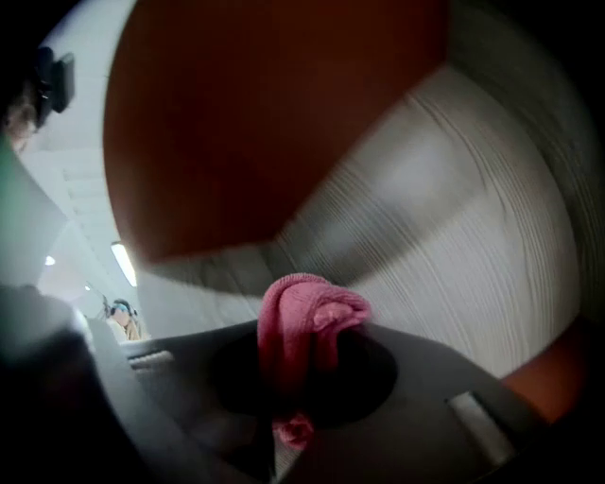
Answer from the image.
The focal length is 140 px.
In camera coordinates, the red panel at pixel <265, 113> has a depth of forty-nine millimetres.
From the camera, the spot at <269, 235> is more distant than the spot at <237, 268> by thirty-seven millimetres.
The depth of the spot at <265, 224> is one hundred twenty-five millimetres.
The spot at <420, 237> has a depth from the camera of eighty-seven millimetres.
When the spot at <297, 142> and the spot at <254, 281> are compared by camera distance, the farther is the spot at <254, 281>.
Relative to the camera, the spot at <257, 189> sits at a depth of eighty-six millimetres.
The distance from the red panel at pixel <265, 113> to the spot at <237, 268> is one hundred six millimetres.
